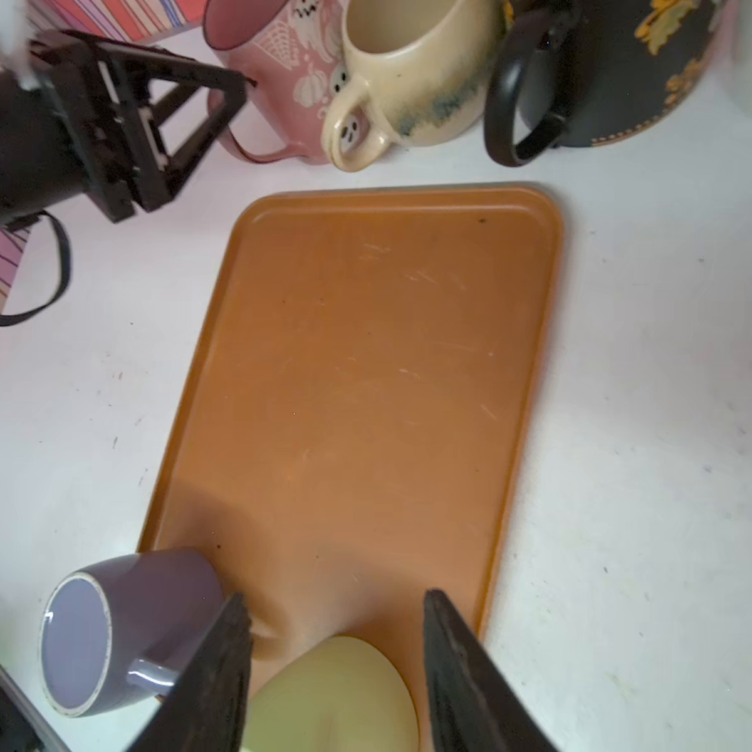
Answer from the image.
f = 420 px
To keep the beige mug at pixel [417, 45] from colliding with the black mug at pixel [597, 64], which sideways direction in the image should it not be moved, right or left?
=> right
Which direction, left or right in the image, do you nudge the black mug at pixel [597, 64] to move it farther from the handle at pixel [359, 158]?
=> right
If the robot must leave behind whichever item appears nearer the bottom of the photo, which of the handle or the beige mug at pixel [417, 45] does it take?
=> the beige mug
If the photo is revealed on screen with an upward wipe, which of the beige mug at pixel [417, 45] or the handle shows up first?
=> the handle
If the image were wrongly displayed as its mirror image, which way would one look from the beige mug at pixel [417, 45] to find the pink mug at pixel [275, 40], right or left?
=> right
